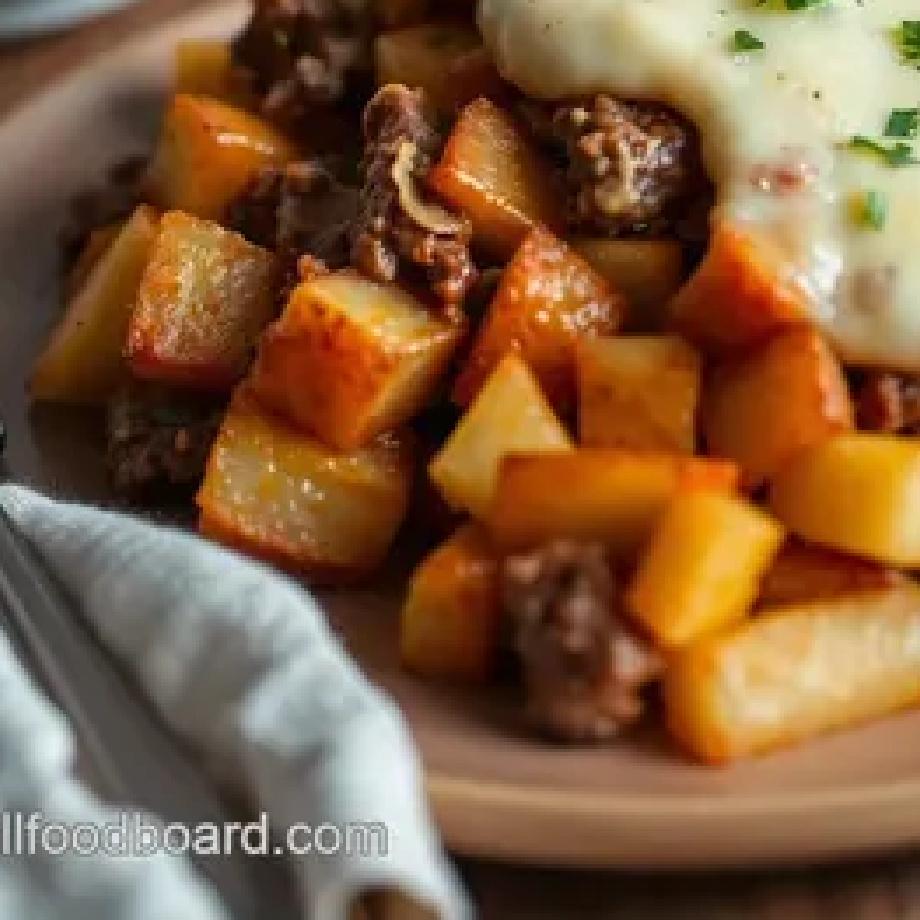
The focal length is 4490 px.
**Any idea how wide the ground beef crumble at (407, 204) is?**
Roughly 1.9cm

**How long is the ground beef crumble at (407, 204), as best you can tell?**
Roughly 3.8cm

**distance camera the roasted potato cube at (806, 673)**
Roughly 71.0cm

